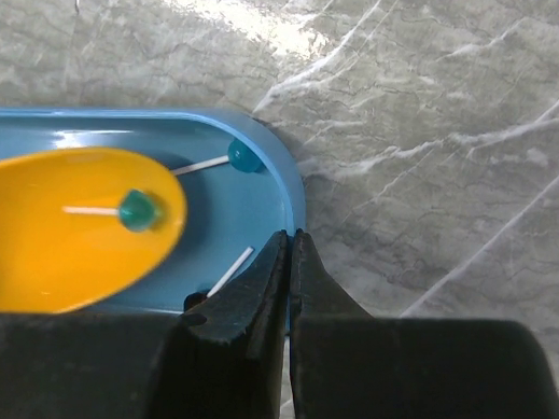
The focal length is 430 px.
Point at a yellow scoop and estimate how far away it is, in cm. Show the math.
Pixel: (26, 254)
Edge pixels: (66, 149), (72, 308)
Span in pixels = sqrt((72 - 66)^2 + (308 - 149)^2) = 159 px
Actual span ≈ 6.2 cm
Depth = focal length * actual span / span in pixels = 430 * 6.2 / 159 = 16.8 cm
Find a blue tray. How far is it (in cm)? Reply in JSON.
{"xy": [237, 208], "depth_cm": 18.1}
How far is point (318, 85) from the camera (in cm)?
17.0
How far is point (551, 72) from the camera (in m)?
0.16
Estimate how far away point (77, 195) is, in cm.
17.0
